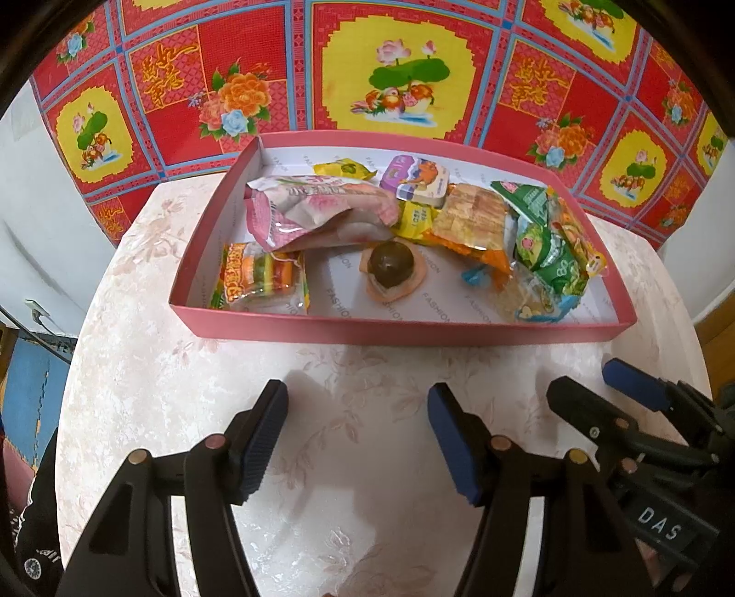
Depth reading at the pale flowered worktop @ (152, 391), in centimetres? 11.6
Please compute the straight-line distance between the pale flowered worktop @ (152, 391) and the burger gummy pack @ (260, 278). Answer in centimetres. 8.6
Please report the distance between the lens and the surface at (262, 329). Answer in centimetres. 12.1
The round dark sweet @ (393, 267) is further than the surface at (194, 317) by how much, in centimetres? 3.7
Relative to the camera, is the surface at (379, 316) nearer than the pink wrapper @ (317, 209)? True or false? false
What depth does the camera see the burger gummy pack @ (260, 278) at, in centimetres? 12.8
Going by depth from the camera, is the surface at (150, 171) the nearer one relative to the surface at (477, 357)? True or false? false
